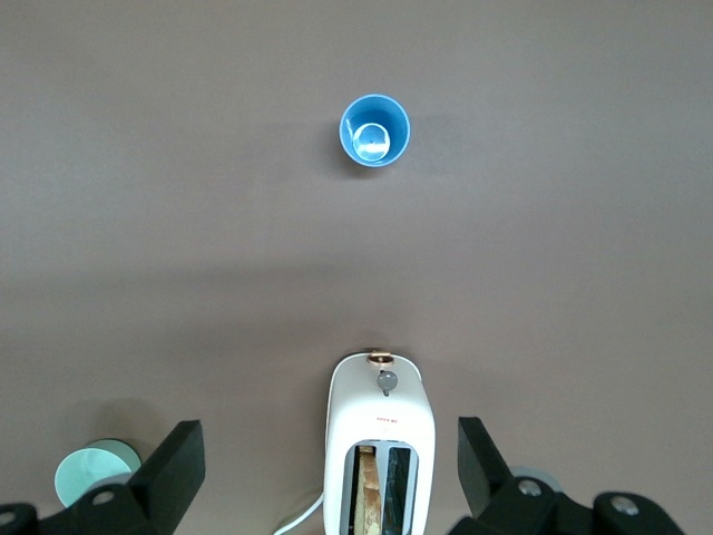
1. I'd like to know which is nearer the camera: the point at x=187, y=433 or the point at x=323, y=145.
The point at x=187, y=433
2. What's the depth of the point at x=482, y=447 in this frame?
12.5 centimetres
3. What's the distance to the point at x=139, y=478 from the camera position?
11.5 centimetres
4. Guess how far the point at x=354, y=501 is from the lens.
56.4 centimetres
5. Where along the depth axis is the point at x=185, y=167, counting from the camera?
61.5 centimetres
